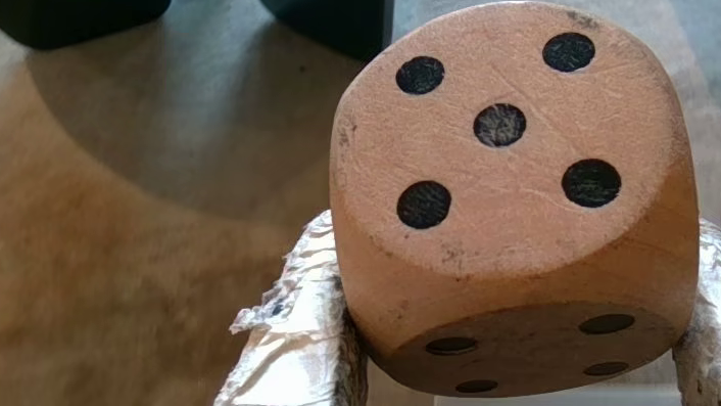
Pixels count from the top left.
Figure out whether the surface at <173, 109> or the surface at <80, 397> is nearer the camera.
Answer: The surface at <80, 397>
At what distance from the camera does the surface at <238, 186> appear in cm?
Answer: Approx. 92.5 centimeters
In this picture, how far from the camera is the surface at <686, 20> in cm?
Answer: Approx. 99.9 centimeters
Range to the surface at <250, 142> in cm?
Answer: Approx. 96.6 centimeters
How far away does the surface at <35, 127> sit from the point where this was shot in cm?
Answer: Approx. 103.1 centimeters
distance from camera to the surface at <117, 98> in cm?
Answer: Approx. 104.3 centimeters
